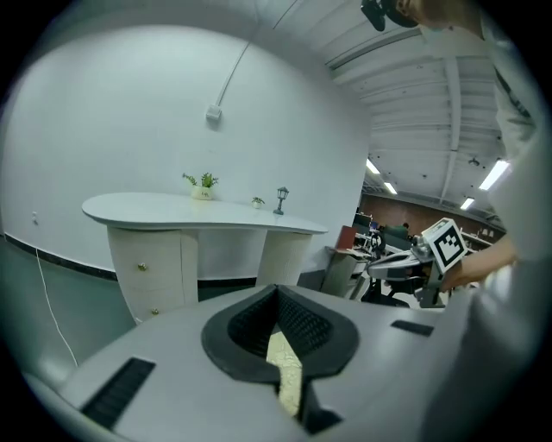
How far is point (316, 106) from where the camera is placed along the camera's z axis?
3.411 ft

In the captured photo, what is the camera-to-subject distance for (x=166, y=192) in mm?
704

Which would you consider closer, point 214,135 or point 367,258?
point 214,135

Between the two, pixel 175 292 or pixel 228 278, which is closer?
pixel 175 292

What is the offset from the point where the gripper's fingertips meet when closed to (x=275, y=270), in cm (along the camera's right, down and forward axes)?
(-1.0, 25.1, 64.7)

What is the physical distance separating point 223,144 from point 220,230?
634 millimetres

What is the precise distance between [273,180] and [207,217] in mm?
751

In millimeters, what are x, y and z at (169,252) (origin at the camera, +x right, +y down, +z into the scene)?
(-370, 112, 372)

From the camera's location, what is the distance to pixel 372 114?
1.540m

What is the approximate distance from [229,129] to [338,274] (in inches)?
76.27

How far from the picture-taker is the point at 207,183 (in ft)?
2.514

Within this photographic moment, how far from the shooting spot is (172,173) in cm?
69.3

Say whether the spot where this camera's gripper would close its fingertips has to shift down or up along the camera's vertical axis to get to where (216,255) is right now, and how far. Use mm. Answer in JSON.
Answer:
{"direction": "down", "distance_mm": 229}

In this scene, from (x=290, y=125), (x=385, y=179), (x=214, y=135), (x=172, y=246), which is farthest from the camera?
(x=385, y=179)

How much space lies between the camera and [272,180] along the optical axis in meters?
1.055

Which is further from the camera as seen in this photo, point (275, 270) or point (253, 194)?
point (253, 194)

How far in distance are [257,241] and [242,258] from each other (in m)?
0.203

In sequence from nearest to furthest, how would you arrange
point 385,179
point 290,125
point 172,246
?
1. point 172,246
2. point 290,125
3. point 385,179

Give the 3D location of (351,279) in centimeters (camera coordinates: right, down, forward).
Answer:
(95.3, 74.4, 142.6)

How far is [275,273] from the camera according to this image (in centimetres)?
75.8

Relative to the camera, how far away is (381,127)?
172.8 centimetres

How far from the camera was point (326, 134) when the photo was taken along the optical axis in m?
1.184

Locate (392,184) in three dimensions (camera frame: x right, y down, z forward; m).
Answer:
(4.685, -1.451, 4.079)

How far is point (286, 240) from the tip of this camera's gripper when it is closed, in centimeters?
60.8

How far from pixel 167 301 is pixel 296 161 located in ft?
4.215

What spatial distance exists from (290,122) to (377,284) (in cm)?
163.9

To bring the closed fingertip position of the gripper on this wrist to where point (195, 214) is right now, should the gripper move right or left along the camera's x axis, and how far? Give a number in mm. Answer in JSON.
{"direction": "left", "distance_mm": 295}
